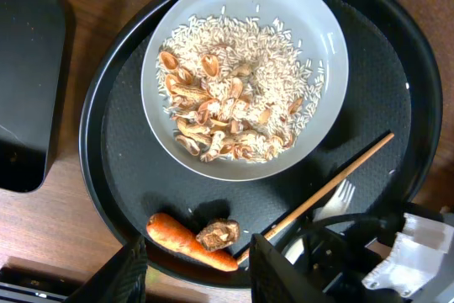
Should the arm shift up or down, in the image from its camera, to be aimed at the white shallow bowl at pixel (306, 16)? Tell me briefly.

Move up in the image.

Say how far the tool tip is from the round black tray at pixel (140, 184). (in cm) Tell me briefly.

It measures 22.0 cm.

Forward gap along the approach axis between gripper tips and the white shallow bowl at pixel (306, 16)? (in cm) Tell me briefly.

Looks like 18.7 cm.

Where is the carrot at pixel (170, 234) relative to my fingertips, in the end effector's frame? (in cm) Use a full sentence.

It's 3.3 cm to the left, 14.6 cm down and 16.4 cm forward.

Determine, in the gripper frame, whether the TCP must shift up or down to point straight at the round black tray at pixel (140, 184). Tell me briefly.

It's down.

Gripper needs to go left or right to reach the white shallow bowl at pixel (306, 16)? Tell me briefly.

Right, I think.

